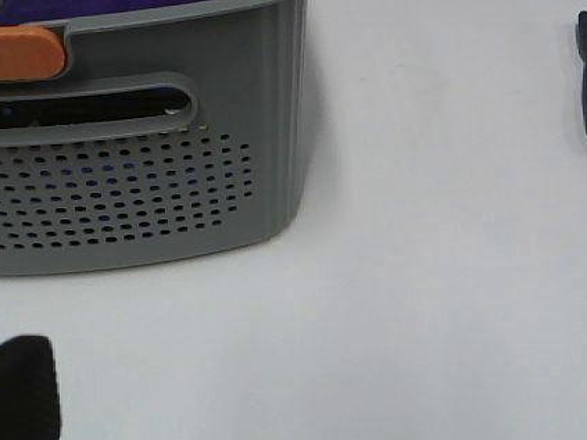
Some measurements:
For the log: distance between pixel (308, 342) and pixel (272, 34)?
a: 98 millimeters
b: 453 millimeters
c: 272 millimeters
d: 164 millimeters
d: 164 millimeters

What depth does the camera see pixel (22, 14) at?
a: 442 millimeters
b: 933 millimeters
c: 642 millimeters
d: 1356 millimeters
a: 442 millimeters

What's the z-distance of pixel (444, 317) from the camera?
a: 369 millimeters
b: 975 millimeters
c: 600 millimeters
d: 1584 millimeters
a: 369 millimeters

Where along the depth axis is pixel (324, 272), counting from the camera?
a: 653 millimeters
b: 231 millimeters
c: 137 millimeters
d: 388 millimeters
d: 388 millimeters

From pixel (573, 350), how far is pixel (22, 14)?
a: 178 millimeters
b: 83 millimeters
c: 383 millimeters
c: 383 millimeters

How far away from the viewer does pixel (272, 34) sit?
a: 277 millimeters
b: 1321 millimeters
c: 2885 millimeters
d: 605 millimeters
a: 277 millimeters

